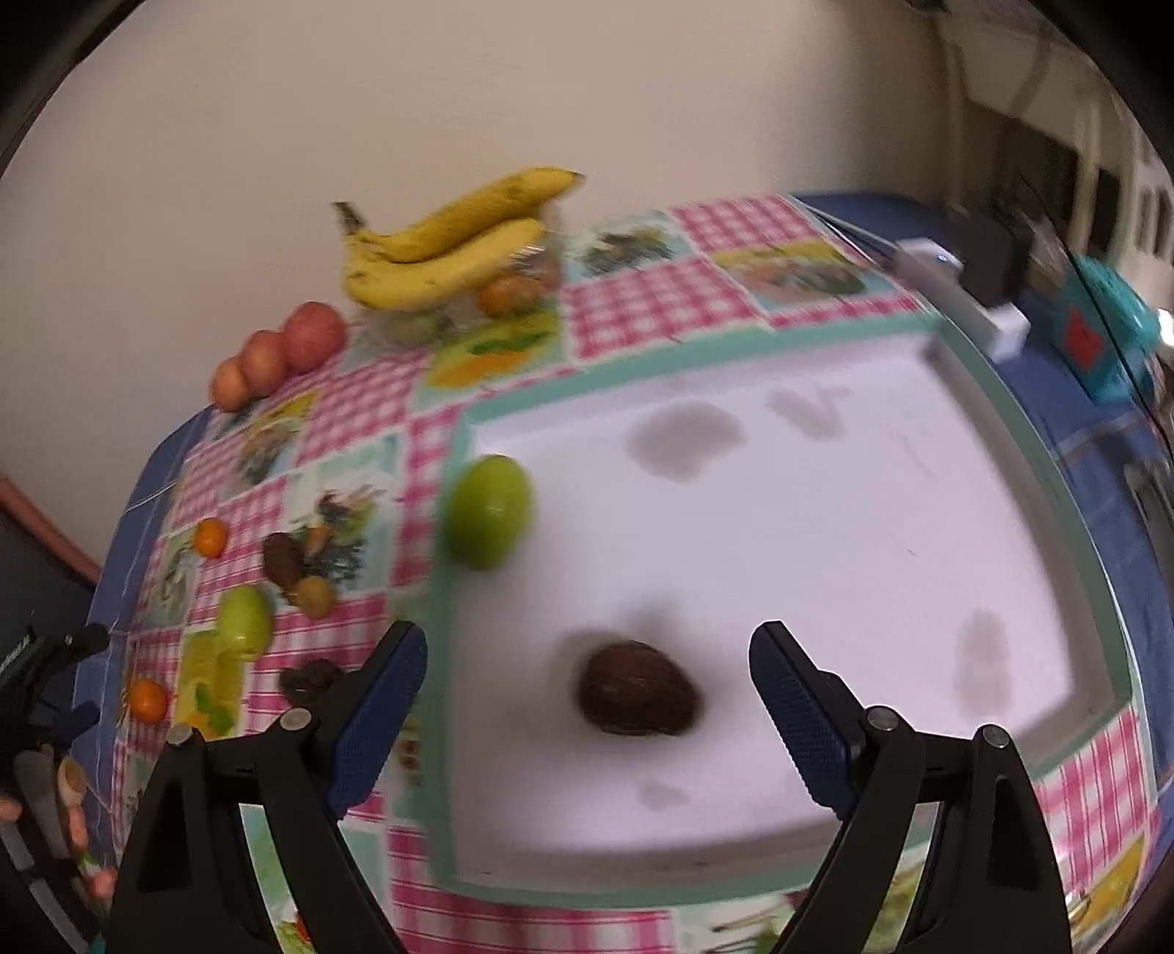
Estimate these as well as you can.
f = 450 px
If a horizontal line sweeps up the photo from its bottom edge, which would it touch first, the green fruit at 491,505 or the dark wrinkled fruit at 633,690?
the dark wrinkled fruit

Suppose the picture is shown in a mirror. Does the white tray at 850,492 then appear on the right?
no

